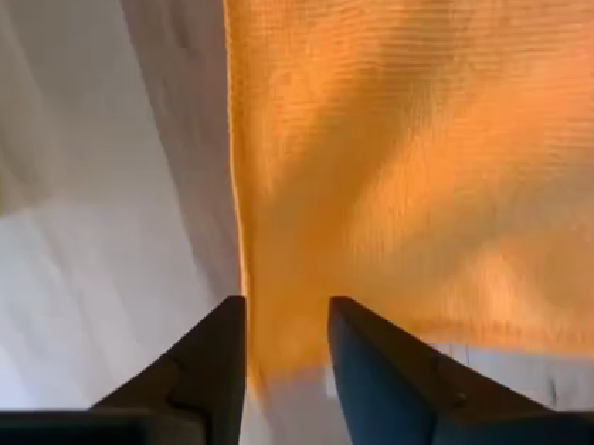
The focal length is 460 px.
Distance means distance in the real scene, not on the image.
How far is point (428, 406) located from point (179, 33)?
12.3 cm

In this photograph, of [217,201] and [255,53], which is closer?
[255,53]

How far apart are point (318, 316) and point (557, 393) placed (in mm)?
86

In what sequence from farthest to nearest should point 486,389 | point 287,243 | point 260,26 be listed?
point 287,243, point 260,26, point 486,389

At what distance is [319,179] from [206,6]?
0.061m

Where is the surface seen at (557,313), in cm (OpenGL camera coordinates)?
(8.2, -2.9, -15.1)

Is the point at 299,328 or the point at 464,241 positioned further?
the point at 299,328

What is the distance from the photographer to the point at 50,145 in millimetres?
166

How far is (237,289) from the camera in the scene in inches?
6.97

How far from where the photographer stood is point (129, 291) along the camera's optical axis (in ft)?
0.626

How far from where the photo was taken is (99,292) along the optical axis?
0.195m

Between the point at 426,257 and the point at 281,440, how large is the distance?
0.119 meters

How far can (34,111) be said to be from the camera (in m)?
0.161

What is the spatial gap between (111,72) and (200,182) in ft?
0.151

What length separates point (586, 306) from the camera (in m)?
0.148

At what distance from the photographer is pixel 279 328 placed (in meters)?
0.176

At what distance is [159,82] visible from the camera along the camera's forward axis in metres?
0.146

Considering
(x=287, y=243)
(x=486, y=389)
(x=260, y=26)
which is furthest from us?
(x=287, y=243)

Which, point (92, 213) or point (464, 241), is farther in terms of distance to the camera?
point (92, 213)

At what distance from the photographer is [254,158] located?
0.486ft

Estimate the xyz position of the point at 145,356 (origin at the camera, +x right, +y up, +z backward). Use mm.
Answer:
(-71, -63, -207)

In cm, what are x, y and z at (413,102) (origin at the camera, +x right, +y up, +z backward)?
(3.2, 3.3, -13.2)

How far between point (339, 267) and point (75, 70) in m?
0.112
